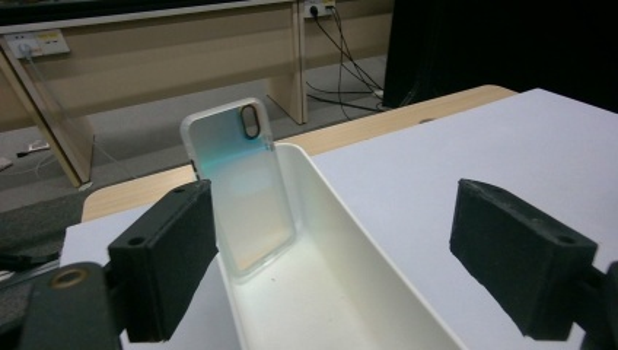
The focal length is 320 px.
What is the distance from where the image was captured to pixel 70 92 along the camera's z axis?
4.249 feet

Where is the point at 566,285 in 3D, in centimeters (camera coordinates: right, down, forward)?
(5.3, 2.3, 6.5)

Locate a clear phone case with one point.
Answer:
(241, 183)

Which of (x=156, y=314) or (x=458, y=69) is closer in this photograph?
(x=156, y=314)

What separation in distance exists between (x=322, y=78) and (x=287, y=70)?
22.86 inches

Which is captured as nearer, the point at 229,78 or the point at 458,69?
the point at 458,69

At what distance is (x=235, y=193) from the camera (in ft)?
0.896

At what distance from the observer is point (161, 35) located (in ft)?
4.391

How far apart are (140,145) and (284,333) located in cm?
181.1

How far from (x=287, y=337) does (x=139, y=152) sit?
173.8 centimetres

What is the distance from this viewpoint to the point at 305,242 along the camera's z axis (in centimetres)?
31.4

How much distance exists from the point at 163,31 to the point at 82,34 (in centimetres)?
29.5

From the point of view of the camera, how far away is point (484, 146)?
487 millimetres

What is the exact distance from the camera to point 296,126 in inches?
73.00

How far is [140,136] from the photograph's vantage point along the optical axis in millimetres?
1852

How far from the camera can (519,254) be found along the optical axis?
0.073 m

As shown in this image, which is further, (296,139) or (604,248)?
(296,139)

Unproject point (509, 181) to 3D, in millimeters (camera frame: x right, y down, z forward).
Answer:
(265, 8, 414)
